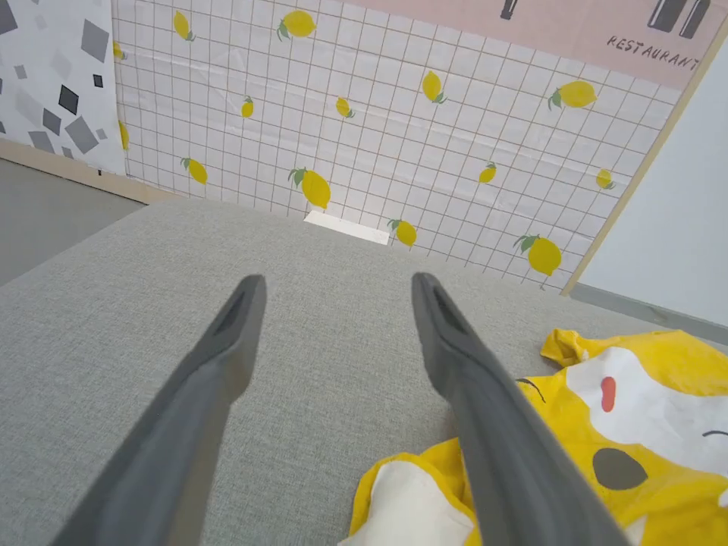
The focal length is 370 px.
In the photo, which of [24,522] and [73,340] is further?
[73,340]

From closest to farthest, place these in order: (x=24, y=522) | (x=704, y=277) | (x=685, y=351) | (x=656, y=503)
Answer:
(x=24, y=522) → (x=656, y=503) → (x=685, y=351) → (x=704, y=277)

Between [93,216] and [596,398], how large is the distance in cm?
116.0

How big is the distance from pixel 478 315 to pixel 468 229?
0.61 meters

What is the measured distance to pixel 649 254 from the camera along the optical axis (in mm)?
1095

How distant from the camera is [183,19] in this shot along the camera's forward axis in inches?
30.06

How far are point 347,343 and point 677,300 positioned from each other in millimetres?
1268

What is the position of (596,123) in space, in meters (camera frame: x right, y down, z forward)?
(0.467, -0.303, 0.776)

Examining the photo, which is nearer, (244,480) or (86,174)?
(244,480)

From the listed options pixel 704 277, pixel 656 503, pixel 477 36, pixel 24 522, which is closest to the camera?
pixel 24 522

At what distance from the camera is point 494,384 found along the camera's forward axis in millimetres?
73

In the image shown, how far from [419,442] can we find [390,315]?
11.5 centimetres

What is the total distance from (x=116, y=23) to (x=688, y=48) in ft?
3.93

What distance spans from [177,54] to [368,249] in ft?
2.49

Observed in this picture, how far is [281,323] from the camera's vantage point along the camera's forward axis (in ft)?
0.94

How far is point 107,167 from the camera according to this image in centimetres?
99.3

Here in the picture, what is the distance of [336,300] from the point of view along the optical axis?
0.33 m

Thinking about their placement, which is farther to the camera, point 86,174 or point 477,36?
point 86,174

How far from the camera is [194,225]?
0.39 m

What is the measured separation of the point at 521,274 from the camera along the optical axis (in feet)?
3.17

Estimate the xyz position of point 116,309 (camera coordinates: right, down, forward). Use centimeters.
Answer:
(-18.8, 2.8, 26.3)

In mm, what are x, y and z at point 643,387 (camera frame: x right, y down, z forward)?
(192, 79, 273)

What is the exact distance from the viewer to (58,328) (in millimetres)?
237
